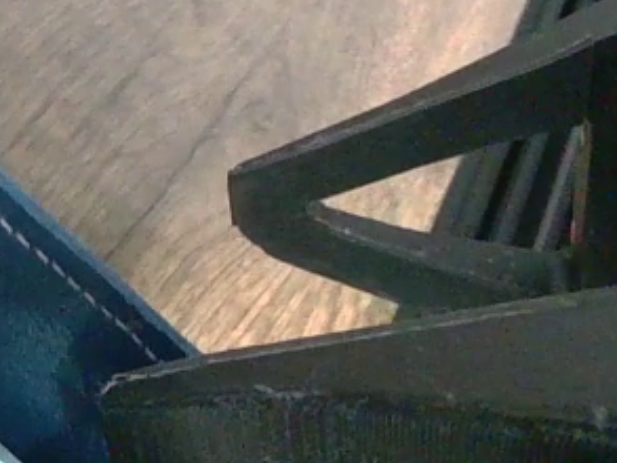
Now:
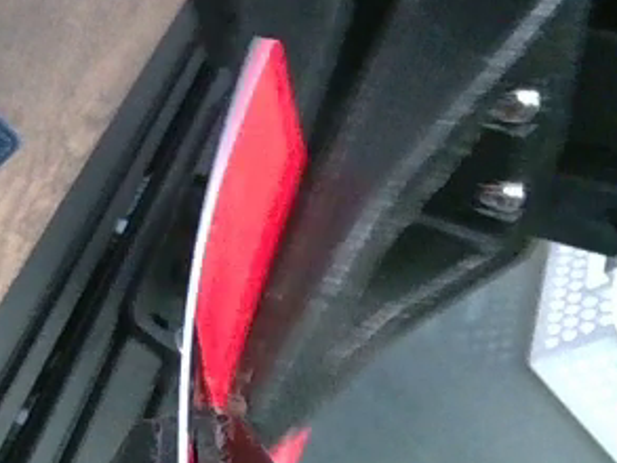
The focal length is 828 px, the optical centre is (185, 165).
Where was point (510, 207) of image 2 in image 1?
moved
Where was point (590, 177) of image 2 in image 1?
moved
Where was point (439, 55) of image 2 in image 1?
moved
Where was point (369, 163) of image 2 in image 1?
moved
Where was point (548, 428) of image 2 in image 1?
out of view
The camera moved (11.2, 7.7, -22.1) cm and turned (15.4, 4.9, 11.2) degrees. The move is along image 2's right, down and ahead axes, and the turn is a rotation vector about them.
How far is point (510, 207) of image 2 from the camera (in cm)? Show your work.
In image 1: it moved, so can't triangulate
Depth by eye ≈ 14.4 cm
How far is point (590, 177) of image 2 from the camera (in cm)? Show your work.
In image 1: it moved, so can't triangulate
Depth by eye ≈ 14.9 cm
